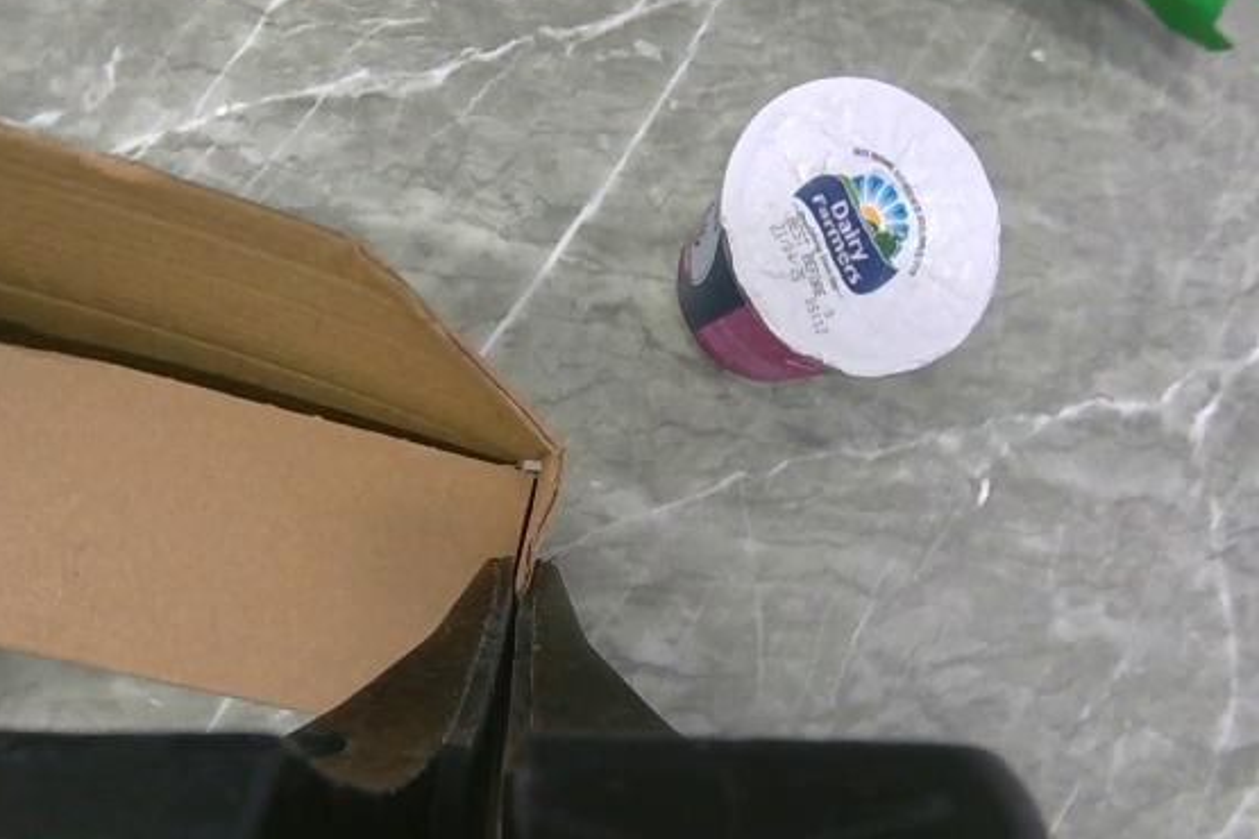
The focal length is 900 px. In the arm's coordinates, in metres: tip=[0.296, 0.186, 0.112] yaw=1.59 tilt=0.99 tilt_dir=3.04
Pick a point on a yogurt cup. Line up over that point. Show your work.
Yogurt cup: pixel (842, 252)
Going straight down, the gripper lands at: (469, 577)
Gap right in the picture ≈ 0.084 m
Gap up in the picture ≈ 0.077 m
Picture right, in the arm's axes = (cos(yaw), sin(yaw)) = (cos(1.59), sin(1.59)) = (-0.019, 1.000)
Picture up, in the arm's axes = (-sin(yaw), cos(yaw)) = (-1.000, -0.019)
Move = gap right · picture right + gap up · picture up = 0.084 · (-0.019, 1.000) + 0.077 · (-1.000, -0.019) = (-0.079, 0.083) m
New position = tip + move = (0.296, 0.186) + (-0.079, 0.083) = (0.217, 0.269) m
Distance to move = √((-0.079)² + 0.083²) = 0.115 m
Lined up to begin with (within 0.02 m)? 0.115 ≥ 0.02, so no
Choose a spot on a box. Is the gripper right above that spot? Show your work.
Box: pixel (141, 427)
Going straight down, the gripper lands at: (469, 577)
Gap right in the picture ≈ -0.065 m
Gap up in the picture ≈ 0.026 m
Picture right, in the arm's axes = (cos(yaw), sin(yaw)) = (cos(1.59), sin(1.59)) = (-0.019, 1.000)
Picture up, in the arm's axes = (-sin(yaw), cos(yaw)) = (-1.000, -0.019)
Move = gap right · picture right + gap up · picture up = -0.065 · (-0.019, 1.000) + 0.026 · (-1.000, -0.019) = (-0.025, -0.065) m
New position = tip + move = (0.296, 0.186) + (-0.025, -0.065) = (0.271, 0.121) m
Distance to move = √((-0.025)² + (-0.065)²) = 0.070 m
Lined up (within 0.02 m)? 0.070 ≥ 0.02, so no
